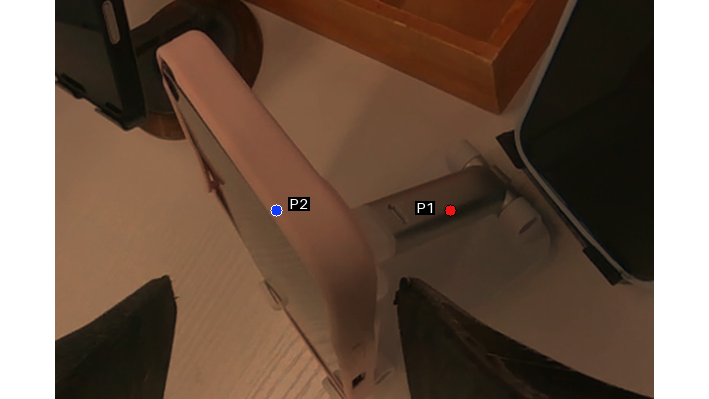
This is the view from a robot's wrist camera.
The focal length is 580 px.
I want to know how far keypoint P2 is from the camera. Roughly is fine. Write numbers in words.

four inches

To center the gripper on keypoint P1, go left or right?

right

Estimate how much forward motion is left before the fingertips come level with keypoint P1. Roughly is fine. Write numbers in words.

two inches

